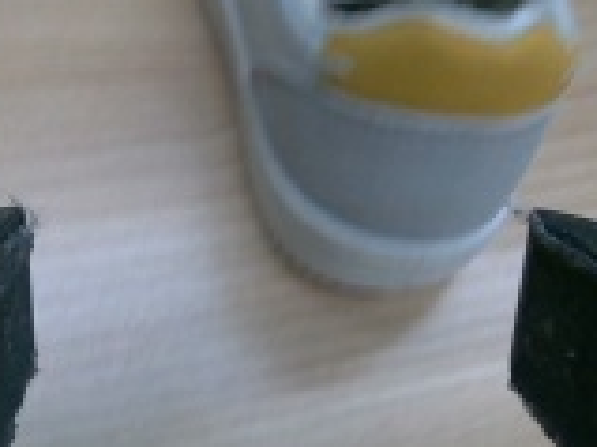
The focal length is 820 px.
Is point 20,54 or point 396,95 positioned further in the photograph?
point 20,54

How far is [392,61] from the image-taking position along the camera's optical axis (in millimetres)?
152

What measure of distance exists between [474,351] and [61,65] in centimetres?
12.5

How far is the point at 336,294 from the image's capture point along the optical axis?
0.634ft

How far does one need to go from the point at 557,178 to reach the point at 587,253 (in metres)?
0.138

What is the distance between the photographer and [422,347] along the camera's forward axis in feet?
0.629

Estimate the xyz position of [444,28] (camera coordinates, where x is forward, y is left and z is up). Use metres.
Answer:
(0.149, -0.026, 0.035)

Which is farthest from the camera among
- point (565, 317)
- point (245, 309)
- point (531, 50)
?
point (245, 309)

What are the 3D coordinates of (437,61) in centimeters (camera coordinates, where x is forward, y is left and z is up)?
(15.0, -2.4, 2.9)

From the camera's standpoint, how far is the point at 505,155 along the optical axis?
0.168 meters

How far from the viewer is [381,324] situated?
19.2 centimetres

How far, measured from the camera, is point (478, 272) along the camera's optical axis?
0.206 metres

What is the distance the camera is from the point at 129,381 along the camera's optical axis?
17.1cm

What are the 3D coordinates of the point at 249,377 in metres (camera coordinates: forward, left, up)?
(0.178, 0.011, -0.034)

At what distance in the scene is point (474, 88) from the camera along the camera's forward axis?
15.3 centimetres

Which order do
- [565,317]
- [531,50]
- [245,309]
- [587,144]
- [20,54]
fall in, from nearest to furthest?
[565,317]
[531,50]
[245,309]
[20,54]
[587,144]

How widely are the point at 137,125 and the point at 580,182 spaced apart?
118 mm

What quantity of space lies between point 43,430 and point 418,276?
88 millimetres

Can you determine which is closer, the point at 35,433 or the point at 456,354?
the point at 35,433

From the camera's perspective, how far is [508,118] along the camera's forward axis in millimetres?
159

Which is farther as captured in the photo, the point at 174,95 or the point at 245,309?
the point at 174,95

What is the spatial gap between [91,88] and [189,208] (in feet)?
0.141

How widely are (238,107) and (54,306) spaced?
0.236 ft
